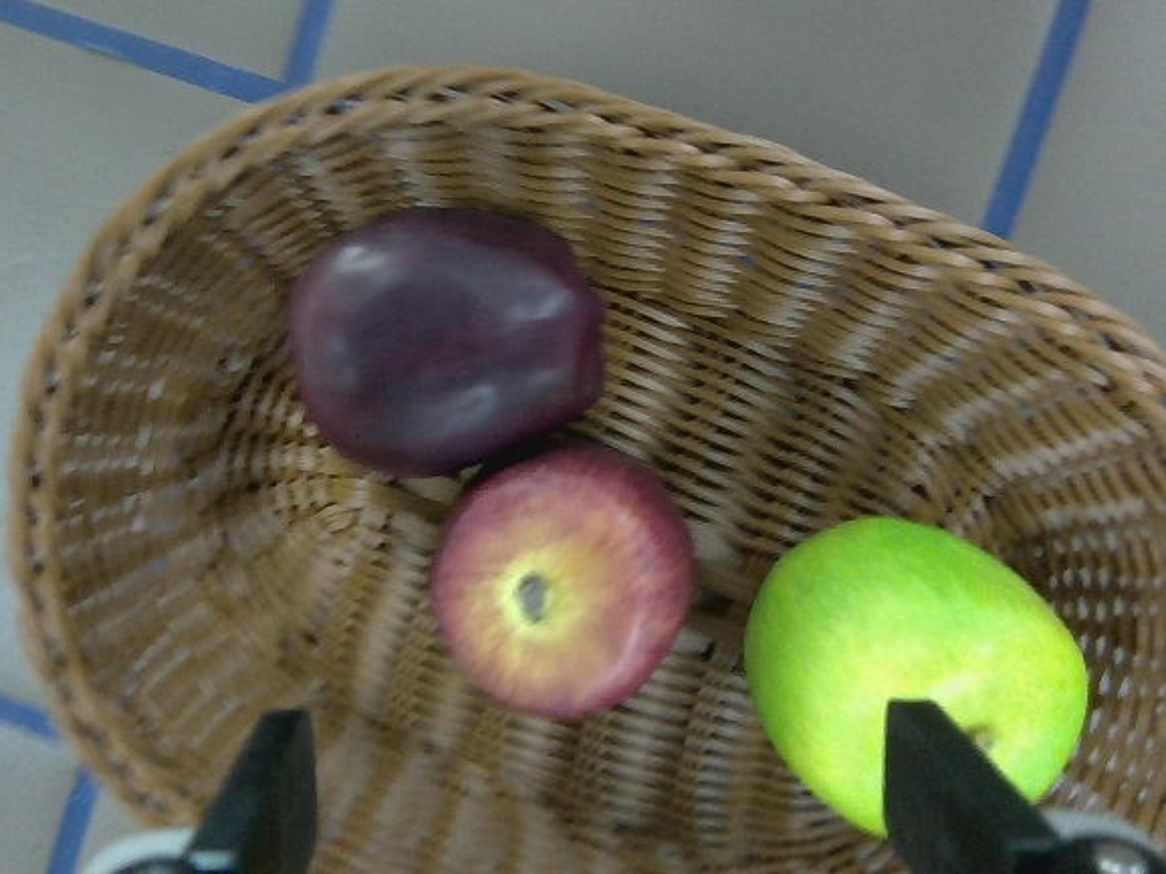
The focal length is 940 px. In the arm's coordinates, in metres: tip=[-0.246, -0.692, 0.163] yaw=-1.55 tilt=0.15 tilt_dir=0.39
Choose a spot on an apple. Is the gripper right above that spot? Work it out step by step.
Apple: pixel (886, 610)
Going straight down, the gripper lands at: (589, 620)
Error right in the image ≈ 0.075 m
Error up in the image ≈ 0.001 m
Image right, in the arm's axes = (cos(yaw), sin(yaw)) = (cos(-1.55), sin(-1.55)) = (0.021, -1.000)
Image up, in the arm's axes = (-sin(yaw), cos(yaw)) = (1.000, 0.021)
Move = error right × image right + error up × image up = 0.075 × (0.021, -1.000) + 0.001 × (1.000, 0.021) = (0.003, -0.075) m
New position = tip + move = (-0.246, -0.692) + (0.003, -0.075) = (-0.243, -0.767) m
Length of the move = √(0.003² + (-0.075)²) = 0.075 m
Lined up (within 0.02 m)? 0.075 ≥ 0.02, so no
